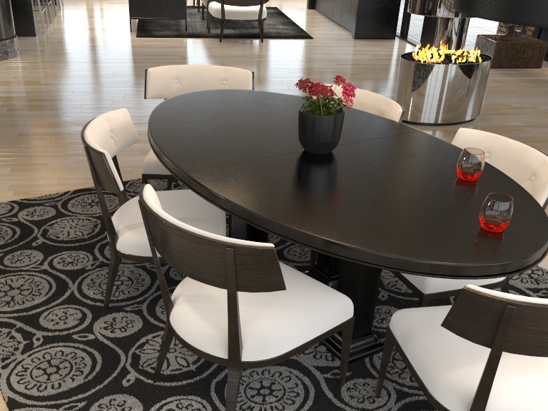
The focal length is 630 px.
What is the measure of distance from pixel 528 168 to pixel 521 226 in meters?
0.66

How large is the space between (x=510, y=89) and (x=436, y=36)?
1832mm

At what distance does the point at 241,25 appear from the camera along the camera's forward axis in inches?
399

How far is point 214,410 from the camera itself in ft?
7.39

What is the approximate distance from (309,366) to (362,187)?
0.77 metres

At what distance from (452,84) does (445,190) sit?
353 centimetres

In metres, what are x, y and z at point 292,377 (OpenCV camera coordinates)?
(0.08, 0.68, 2.46)

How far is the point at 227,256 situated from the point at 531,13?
37.7 inches

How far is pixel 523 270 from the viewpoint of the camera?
6.20 feet

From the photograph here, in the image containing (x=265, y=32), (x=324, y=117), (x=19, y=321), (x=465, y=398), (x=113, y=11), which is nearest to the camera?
(x=465, y=398)

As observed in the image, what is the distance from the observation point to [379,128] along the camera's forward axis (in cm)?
299

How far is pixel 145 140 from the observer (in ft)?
16.6

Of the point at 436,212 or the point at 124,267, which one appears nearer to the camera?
the point at 436,212

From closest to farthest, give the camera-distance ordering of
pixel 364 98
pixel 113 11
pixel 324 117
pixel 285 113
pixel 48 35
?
pixel 324 117
pixel 285 113
pixel 364 98
pixel 48 35
pixel 113 11

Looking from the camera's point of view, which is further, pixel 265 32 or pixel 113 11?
pixel 113 11

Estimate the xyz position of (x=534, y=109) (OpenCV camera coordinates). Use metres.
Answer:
(2.53, -0.91, 6.44)

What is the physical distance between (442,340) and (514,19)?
100cm

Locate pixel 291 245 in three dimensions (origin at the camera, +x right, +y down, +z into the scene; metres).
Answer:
(0.10, 0.22, 3.51)

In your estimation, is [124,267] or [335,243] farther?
[124,267]

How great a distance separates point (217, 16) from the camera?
29.1ft

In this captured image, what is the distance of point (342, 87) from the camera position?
256cm

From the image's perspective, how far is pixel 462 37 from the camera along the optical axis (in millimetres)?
5665

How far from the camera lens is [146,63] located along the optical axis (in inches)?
296
